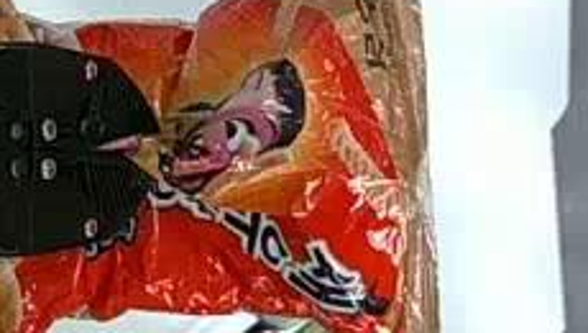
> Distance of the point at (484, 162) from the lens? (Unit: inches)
Roughly 26.6 in.
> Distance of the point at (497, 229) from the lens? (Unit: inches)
Roughly 36.8 in.
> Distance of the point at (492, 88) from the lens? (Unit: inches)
Roughly 23.2 in.
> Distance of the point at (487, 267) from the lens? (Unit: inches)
Roughly 39.9 in.
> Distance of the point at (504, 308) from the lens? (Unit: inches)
Roughly 46.9 in.
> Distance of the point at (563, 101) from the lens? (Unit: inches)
Roughly 26.8 in.
